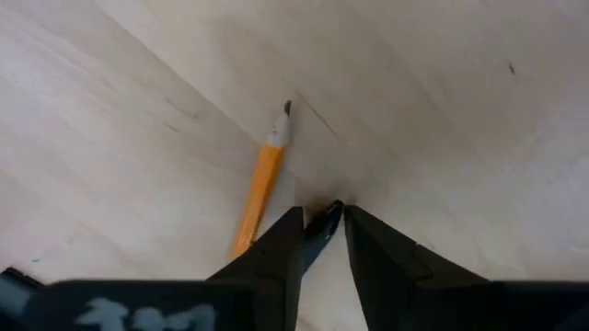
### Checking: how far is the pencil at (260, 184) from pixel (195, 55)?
45 mm

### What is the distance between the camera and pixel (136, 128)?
101 mm

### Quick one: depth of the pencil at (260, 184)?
103 mm

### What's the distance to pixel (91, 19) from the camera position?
83 mm

